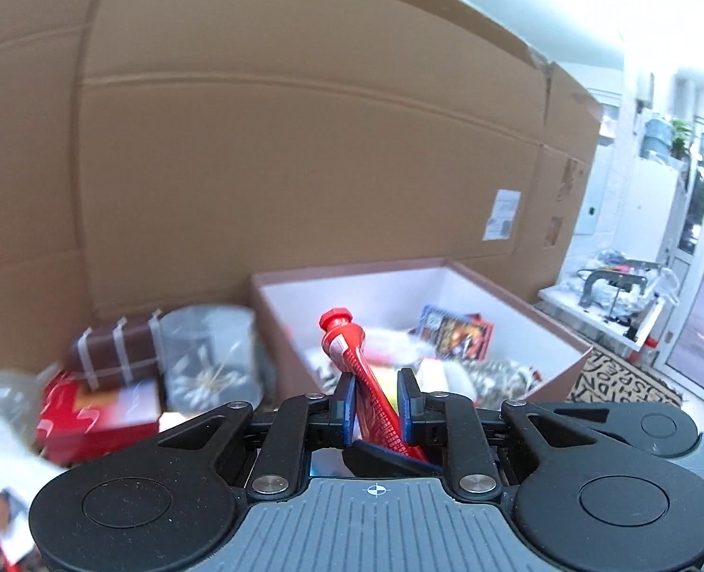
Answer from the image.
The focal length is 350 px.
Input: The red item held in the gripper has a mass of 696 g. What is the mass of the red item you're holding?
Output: 696 g
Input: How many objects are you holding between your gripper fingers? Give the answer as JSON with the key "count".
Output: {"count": 1}
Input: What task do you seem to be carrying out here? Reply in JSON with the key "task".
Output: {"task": "moving a red bottle-like item into or out of an open box of assorted items"}
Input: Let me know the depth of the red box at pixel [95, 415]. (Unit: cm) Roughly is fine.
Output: 26
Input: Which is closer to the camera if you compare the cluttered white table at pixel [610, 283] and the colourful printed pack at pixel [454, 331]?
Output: colourful printed pack
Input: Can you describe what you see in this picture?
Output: A black and grey gripper holds a red bottle-like item in front of an open box of assorted items, with a tall cardboard wall behind it and a cluttered white surface off to the right.
